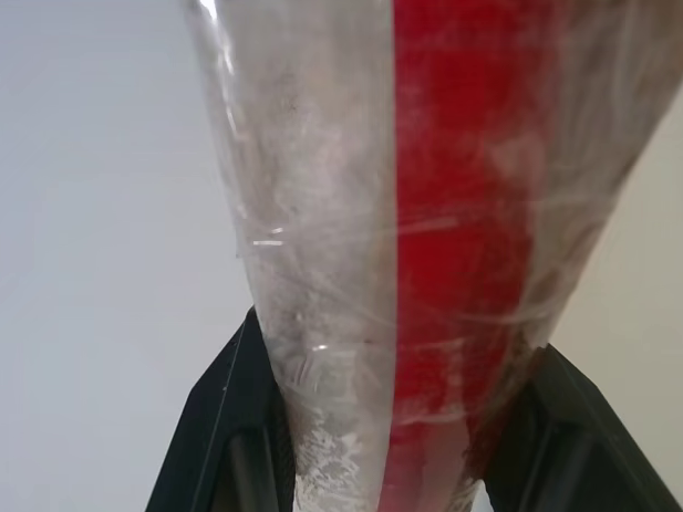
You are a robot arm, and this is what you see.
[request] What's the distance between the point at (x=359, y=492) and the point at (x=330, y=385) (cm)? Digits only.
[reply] 2.4
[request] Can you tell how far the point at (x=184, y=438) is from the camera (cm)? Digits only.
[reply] 6.5
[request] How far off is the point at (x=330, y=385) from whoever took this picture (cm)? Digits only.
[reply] 6.0
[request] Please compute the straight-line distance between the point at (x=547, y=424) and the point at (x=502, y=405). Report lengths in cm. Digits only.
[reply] 0.6
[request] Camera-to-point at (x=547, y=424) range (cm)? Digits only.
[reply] 6.1
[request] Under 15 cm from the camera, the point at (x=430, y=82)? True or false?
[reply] True
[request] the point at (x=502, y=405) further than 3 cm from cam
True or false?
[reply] True
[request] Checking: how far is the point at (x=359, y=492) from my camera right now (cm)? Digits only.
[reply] 7.1
